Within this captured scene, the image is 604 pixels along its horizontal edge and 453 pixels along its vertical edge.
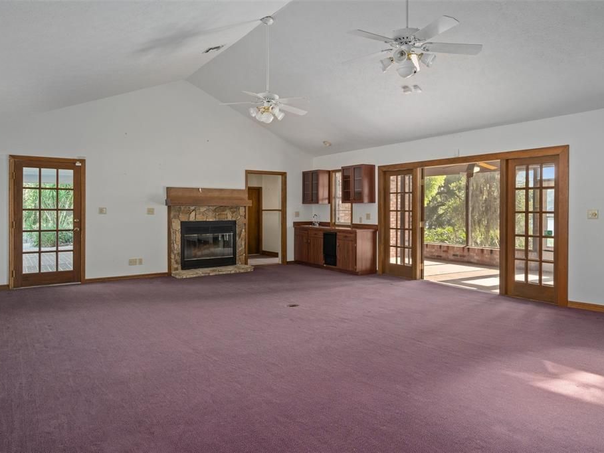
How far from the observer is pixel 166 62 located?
6.17m

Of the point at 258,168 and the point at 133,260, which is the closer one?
the point at 133,260

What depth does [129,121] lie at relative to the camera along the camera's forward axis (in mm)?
8208

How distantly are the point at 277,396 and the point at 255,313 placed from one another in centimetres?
248

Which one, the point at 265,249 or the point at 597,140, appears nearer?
the point at 597,140

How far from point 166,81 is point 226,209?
288 cm

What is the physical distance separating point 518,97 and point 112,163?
6832 millimetres

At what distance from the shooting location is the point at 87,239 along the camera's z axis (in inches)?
307

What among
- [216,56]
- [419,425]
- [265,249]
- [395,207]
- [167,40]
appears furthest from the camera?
[265,249]

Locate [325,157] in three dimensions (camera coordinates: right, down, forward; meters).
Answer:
(0.57, -1.67, 10.51)

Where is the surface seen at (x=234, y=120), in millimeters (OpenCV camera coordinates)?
(-1485, -2324, 9521)

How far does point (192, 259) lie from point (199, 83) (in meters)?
3.59

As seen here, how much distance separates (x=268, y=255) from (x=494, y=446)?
980 centimetres

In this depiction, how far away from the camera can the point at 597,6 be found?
13.2 feet

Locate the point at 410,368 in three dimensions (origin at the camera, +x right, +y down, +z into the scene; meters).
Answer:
(0.91, 1.20, 3.63)

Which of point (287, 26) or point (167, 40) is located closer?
point (167, 40)

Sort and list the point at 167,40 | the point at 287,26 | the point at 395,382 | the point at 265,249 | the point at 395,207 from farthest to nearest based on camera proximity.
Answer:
the point at 265,249 → the point at 395,207 → the point at 287,26 → the point at 167,40 → the point at 395,382

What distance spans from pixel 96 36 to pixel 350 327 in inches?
153

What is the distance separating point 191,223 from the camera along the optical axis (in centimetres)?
899

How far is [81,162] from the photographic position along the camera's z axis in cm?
774

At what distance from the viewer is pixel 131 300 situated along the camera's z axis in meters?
6.38

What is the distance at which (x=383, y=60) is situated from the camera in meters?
4.21

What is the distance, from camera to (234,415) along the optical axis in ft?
9.25
